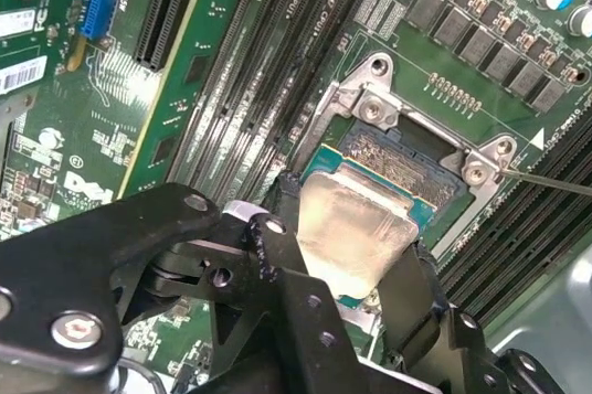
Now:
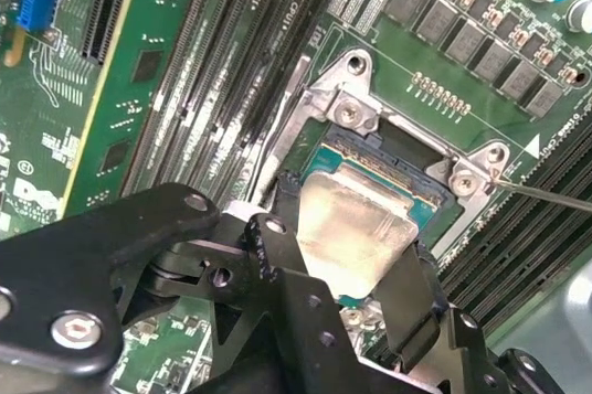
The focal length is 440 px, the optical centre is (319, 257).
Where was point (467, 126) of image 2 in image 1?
[478, 121]
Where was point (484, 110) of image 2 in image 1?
[493, 107]
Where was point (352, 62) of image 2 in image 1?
[375, 64]
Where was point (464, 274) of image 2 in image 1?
[474, 258]
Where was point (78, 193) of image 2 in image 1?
[133, 183]
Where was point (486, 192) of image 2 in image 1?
[495, 181]
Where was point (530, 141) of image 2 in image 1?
[536, 135]
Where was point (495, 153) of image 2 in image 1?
[503, 146]
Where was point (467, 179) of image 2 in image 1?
[478, 169]
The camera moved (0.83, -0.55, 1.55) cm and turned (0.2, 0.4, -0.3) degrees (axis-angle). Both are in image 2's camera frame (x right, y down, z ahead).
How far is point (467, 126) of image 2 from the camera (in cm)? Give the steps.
In image 1: (478, 121)
Lens distortion: small
With the camera's turn undone = (478, 121) rotated by (-0.2, -0.4, 0.3) degrees = (475, 124)
Shift in x = 475 - 467 = 8 px, too small to triangulate
Depth by eye ≈ 14.2 cm
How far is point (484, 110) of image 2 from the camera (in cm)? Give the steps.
In image 1: (493, 107)
Lens distortion: small
With the camera's turn undone = (493, 107) rotated by (-0.2, -0.4, 0.3) degrees = (490, 110)
Shift in x = 490 - 484 = 6 px, too small to triangulate
Depth by eye ≈ 13.9 cm
